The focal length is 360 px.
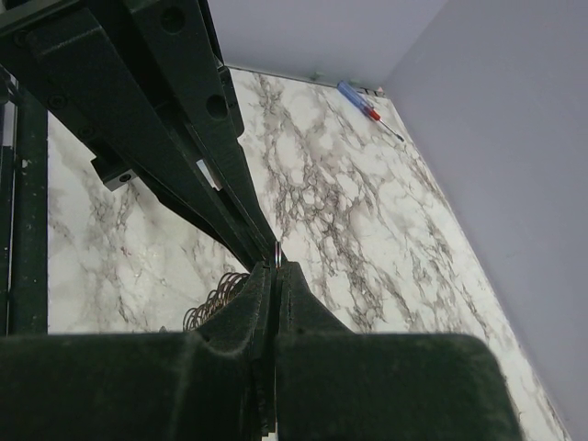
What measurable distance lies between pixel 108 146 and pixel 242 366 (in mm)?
163

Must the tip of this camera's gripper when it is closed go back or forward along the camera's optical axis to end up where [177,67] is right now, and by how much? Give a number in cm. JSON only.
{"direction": "back", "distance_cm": 2.9}

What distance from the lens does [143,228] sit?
0.44 m

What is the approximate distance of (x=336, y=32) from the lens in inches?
29.49

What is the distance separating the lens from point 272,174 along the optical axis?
0.58m

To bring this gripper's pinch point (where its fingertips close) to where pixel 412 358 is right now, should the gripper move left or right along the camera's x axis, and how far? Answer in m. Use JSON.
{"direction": "right", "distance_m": 0.016}

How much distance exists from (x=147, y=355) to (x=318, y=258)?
51.2cm

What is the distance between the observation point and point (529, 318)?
645 mm

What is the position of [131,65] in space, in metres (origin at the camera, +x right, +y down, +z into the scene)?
(-0.055, -0.052, 0.118)

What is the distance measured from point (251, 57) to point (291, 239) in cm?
42.7

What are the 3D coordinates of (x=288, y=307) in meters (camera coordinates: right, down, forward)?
(-0.002, 0.022, 0.093)

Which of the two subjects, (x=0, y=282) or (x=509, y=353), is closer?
(x=0, y=282)

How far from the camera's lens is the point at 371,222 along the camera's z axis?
632 millimetres

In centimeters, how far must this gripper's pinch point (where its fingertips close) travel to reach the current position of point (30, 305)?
33.9

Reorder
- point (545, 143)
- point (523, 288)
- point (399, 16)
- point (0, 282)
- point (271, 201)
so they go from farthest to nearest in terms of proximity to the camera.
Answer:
point (399, 16), point (523, 288), point (545, 143), point (271, 201), point (0, 282)

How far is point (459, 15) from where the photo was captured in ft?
2.42

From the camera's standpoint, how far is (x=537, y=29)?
2.020ft

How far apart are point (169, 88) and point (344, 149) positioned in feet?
1.97

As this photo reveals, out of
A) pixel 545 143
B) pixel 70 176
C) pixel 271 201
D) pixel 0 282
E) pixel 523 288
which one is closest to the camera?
pixel 0 282

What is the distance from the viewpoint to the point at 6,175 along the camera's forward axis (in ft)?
1.34

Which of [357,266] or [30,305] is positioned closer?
[30,305]

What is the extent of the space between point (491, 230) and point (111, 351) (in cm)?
77.8

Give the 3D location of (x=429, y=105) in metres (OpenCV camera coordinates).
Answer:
(0.299, -0.266, 0.809)

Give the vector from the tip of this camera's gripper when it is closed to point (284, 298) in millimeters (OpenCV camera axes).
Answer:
(2, 1, -49)

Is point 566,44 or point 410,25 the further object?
point 410,25

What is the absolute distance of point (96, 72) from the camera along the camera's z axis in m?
0.11

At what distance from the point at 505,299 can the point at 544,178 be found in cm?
23.4
